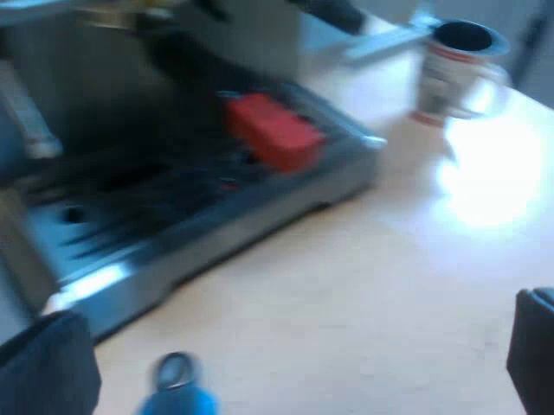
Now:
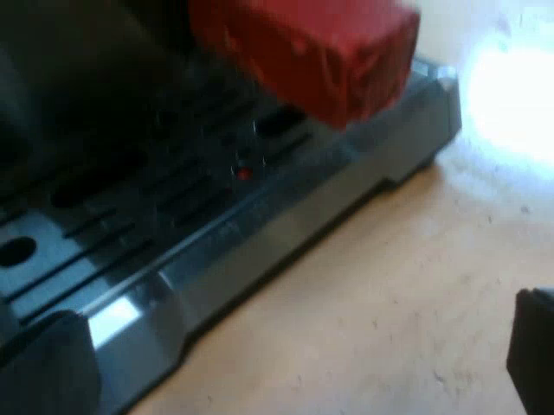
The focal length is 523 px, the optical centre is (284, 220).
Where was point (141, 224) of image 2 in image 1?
[156, 206]
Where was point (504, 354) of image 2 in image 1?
[374, 321]
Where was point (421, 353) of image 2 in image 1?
[324, 314]
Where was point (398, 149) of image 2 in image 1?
[333, 182]
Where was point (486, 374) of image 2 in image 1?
[361, 331]
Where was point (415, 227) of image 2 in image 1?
[336, 236]
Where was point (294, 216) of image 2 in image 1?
[256, 216]
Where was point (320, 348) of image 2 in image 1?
[260, 303]
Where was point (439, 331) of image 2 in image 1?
[337, 303]
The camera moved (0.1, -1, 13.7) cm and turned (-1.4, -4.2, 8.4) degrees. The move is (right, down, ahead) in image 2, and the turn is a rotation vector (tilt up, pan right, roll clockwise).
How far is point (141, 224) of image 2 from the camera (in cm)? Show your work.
Same point in image 1: (156, 206)
Lens distortion: small
With the camera's turn undone = (156, 206) rotated by (1.4, 4.2, -8.4) degrees = (194, 209)
Shift in x = 194 - 141 = 53 px
Pixels from centre = 194 - 284 = -90 px
Depth = (focal length * move right - pixels from centre * move ahead) / shift = (523 * 0.1 - (-90) * 13.7) / 53 = (52.3 - (-1233)) / 53 = 1285.3 / 53 = 24.3 cm
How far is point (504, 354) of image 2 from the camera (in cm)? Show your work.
Same point in image 1: (374, 321)
Lens distortion: small
With the camera's turn undone = (374, 321) rotated by (1.4, 4.2, -8.4) degrees = (427, 292)
Shift in x = 427 - 504 = -77 px
Pixels from centre = 427 - 284 = 143 px
Depth = (focal length * move right - pixels from centre * move ahead) / shift = (523 * 0.1 - 143 * 13.7) / (-77) = (52.3 - 1959.1) / (-77) = -1906.8 / (-77) = 24.8 cm
